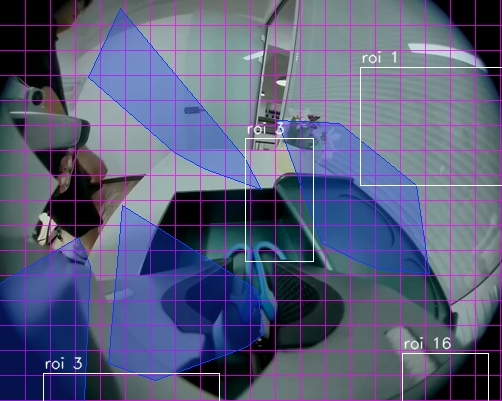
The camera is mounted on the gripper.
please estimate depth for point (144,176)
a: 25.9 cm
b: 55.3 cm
a
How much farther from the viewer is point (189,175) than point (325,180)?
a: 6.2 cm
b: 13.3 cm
b
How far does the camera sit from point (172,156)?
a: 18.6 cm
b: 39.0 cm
b
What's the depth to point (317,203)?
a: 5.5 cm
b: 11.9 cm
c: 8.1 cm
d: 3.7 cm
b
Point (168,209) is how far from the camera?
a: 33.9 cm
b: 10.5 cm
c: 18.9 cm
b
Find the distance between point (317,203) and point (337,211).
2.4 cm
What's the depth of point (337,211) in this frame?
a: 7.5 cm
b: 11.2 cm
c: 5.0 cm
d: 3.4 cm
b
